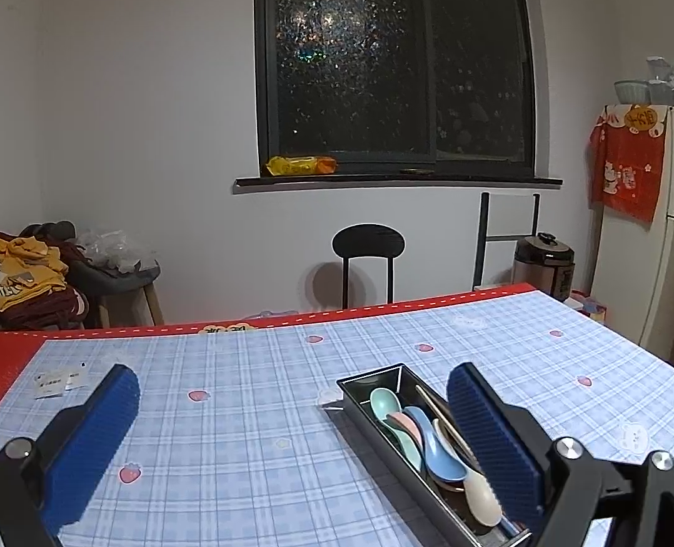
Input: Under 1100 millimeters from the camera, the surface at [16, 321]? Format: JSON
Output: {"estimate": true}
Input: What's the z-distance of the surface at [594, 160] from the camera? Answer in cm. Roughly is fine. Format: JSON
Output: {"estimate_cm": 171}
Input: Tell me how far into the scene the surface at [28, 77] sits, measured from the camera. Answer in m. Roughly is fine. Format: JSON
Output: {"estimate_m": 0.90}
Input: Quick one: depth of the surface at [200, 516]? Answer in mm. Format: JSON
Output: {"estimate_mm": 292}
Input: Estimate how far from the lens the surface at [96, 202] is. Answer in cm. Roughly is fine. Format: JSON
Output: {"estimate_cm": 117}
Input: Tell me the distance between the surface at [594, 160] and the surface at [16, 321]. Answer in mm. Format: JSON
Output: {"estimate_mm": 2497}
